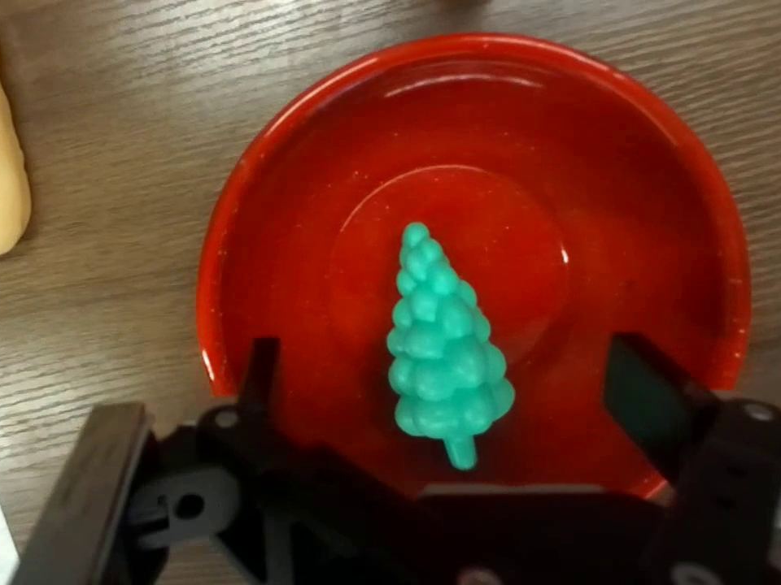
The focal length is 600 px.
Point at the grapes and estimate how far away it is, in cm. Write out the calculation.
Position in the image: (449, 361)
Opposite edges: (425, 225), (465, 469)
Size in pixels = √((465 - 425)² + (469 - 225)²) = 247 px
Real size ≈ 9.3 cm
Depth = focal length · real size / size in pixels = 600 · 9.3 / 247 = 22.6 cm
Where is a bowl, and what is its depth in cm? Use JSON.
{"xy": [469, 47], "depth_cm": 16.7}
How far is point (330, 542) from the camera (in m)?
0.082
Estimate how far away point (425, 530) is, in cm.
7.7
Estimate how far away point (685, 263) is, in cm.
18.4
